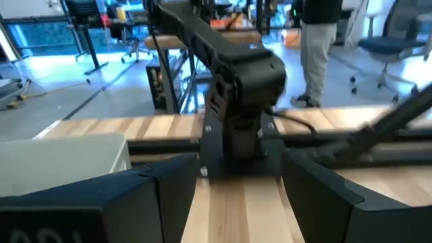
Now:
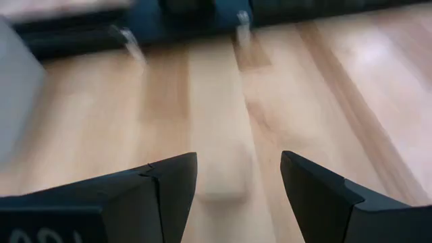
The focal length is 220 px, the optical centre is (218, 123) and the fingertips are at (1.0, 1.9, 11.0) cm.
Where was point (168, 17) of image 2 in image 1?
[230, 161]
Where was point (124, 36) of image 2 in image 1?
[200, 171]
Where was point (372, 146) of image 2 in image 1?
out of view
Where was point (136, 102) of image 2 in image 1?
[207, 227]
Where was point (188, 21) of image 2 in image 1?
[245, 165]
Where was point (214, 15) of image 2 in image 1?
[263, 160]
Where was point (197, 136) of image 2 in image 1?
out of view
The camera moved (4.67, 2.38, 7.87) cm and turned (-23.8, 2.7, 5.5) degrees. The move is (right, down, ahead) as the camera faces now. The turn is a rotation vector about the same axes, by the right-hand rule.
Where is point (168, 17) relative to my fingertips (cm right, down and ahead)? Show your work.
Match in image 1: (230, 161)
Lens distortion: small
Without the rotation = (230, 161) rotated by (23.8, -2.7, -5.5) degrees = (219, 67)
Shift in x = 219 - 168 = 51 px
Pixels from centre = 219 - 218 = 1 px
Depth = (focal length * move right - pixels from centre * move ahead) / shift = (220 * 4.67 - 1 * 7.87) / 51 = (1027.4 - 7.87) / 51 = 1019.53 / 51 = 20.0 cm
Right of the camera ~ -4.6 cm
Down from the camera ~ -9.8 cm
Offset = (right, down, depth) - fingertips = (-4.6, -9.8, 20.0) - (1.0, 1.9, 11.0) = (-5.6, -11.7, 9.0) cm
Between the fingers? no
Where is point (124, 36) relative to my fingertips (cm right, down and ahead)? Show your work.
Match in image 1: (200, 171)
Lens distortion: small
Without the rotation = (200, 171) rotated by (23.8, -2.7, -5.5) degrees = (190, 80)
Shift in x = 190 - 124 = 66 px
Pixels from centre = 190 - 218 = -28 px
Depth = (focal length * move right - pixels from centre * move ahead) / shift = (220 * 4.67 - (-28) * 7.87) / 66 = (1027.4 - (-220.36)) / 66 = 1247.76 / 66 = 18.9 cm
Right of the camera = (x - centre x) * depth / focal length = (124 - 218) * 18.9 / 220 = -8.1 cm
Down from the camera = (y - centre y) * depth / focal length = (36 - 123) * 18.9 / 220 = -7.5 cm
Offset = (right, down, depth) - fingertips = (-8.1, -7.5, 18.9) - (1.0, 1.9, 11.0) = (-9.1, -9.4, 7.9) cm
Between the fingers? no
